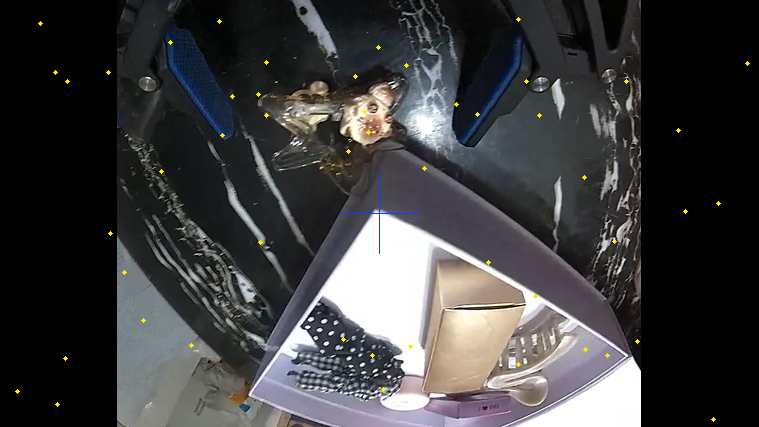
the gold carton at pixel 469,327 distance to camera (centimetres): 12.7
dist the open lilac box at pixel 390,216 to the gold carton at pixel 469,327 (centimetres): 8.6
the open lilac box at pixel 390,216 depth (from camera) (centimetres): 7.7
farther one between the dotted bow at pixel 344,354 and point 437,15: dotted bow at pixel 344,354
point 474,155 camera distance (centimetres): 12.5
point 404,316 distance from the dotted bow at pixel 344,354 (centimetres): 5.0
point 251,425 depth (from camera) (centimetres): 142.9
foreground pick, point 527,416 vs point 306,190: point 306,190
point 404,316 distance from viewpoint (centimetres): 18.3
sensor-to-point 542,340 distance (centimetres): 15.6
